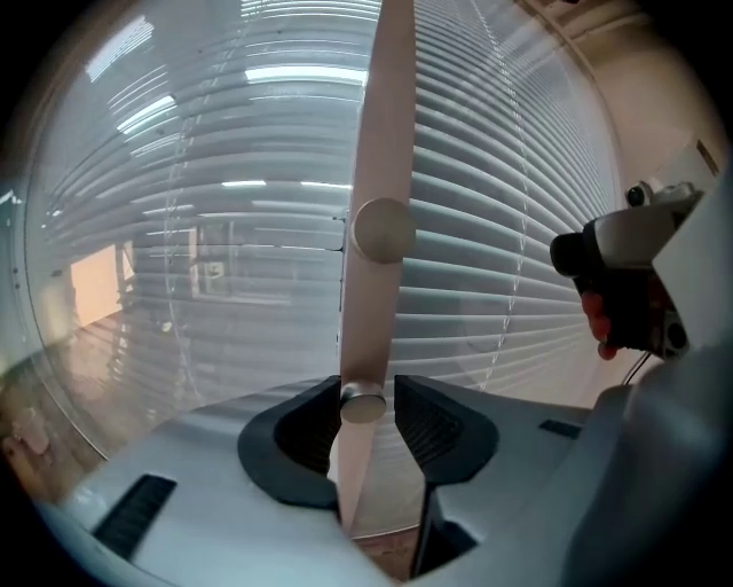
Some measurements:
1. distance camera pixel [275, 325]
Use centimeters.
About 13.7 centimeters from the camera.
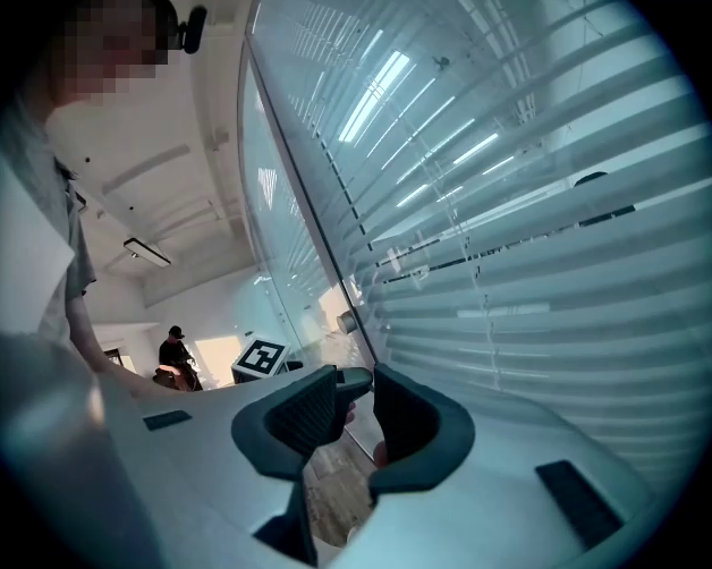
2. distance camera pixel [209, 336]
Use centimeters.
About 306.7 centimeters from the camera.
